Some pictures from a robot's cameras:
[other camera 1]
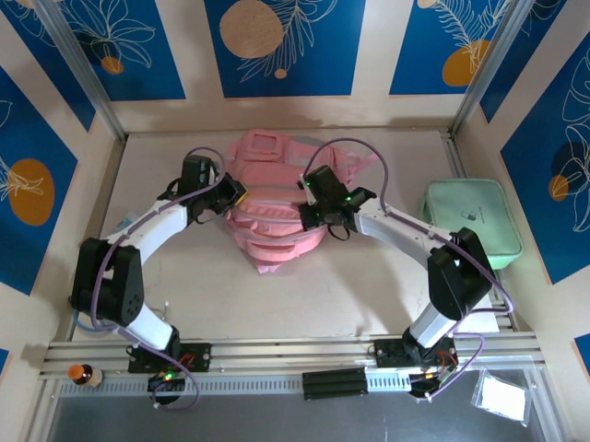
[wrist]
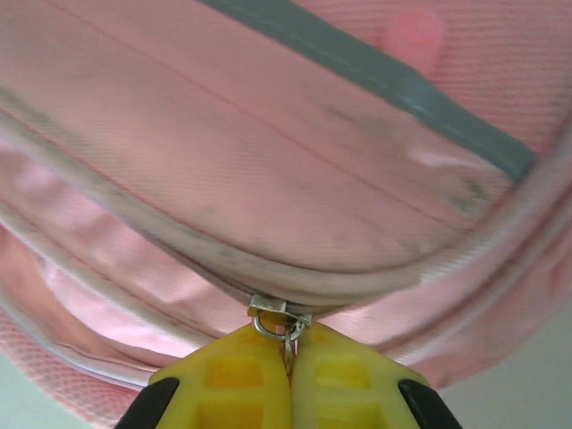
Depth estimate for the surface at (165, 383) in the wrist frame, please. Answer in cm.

6.2 centimetres

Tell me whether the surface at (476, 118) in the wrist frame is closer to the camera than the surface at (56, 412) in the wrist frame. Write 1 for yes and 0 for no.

1

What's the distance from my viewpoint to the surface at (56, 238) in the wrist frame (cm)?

11.5 centimetres

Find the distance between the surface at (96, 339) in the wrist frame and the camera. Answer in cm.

14.5 centimetres

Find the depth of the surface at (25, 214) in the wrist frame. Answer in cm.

11.6 centimetres

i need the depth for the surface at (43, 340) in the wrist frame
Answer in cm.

14.8 centimetres

